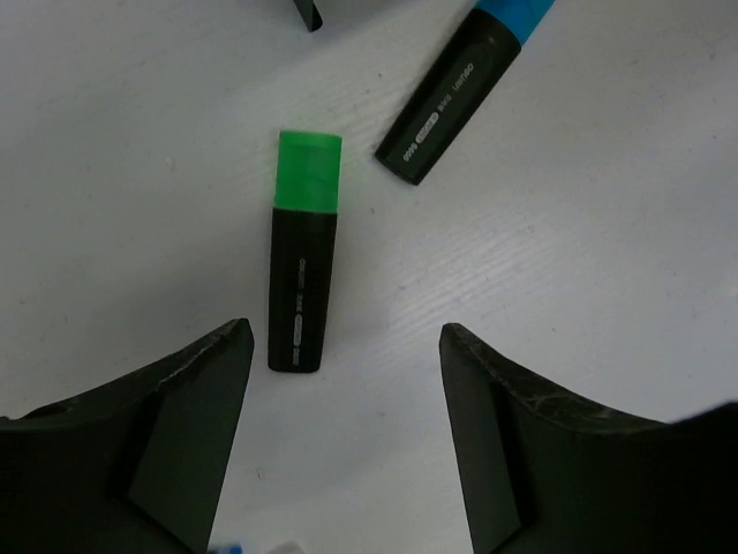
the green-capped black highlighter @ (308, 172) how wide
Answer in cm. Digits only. 2.6
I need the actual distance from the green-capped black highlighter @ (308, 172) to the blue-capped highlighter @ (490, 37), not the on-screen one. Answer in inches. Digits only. 3.7
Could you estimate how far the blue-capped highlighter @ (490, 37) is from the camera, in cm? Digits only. 18.5
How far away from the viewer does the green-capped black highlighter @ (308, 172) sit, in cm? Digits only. 18.5
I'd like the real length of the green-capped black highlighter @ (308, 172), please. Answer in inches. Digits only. 4.1
